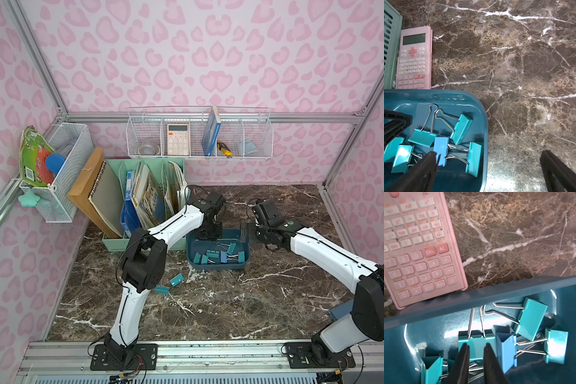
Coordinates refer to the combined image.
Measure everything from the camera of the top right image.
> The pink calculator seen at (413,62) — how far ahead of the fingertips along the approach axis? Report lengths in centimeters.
Roughly 18.7 cm ahead of the tips.
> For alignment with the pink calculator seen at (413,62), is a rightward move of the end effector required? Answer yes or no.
no
